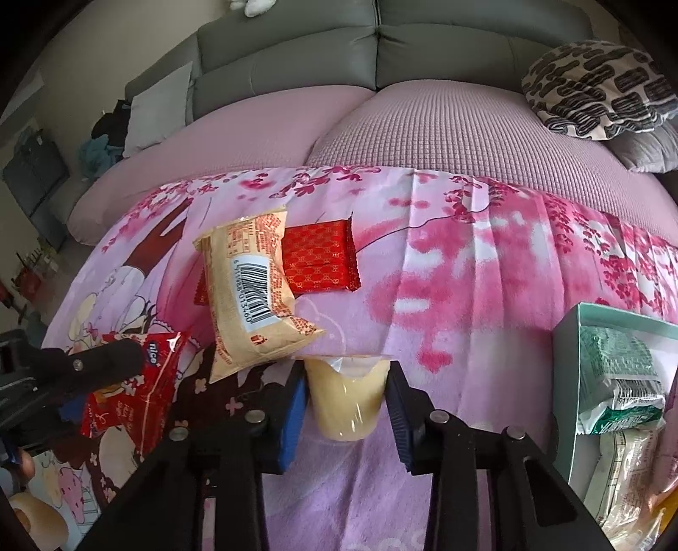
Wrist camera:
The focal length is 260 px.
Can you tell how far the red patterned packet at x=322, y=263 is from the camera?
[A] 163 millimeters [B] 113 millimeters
[A] 163 millimeters

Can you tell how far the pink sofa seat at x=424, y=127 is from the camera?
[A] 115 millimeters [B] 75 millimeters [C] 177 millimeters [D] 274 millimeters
[D] 274 millimeters

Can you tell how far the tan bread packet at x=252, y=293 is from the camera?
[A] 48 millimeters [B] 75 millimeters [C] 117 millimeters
[C] 117 millimeters

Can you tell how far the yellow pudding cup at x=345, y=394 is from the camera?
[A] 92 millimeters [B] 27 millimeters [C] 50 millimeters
[A] 92 millimeters

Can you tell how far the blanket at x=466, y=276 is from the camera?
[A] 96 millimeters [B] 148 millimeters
[B] 148 millimeters

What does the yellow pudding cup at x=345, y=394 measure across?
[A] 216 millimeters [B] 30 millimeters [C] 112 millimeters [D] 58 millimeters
[B] 30 millimeters

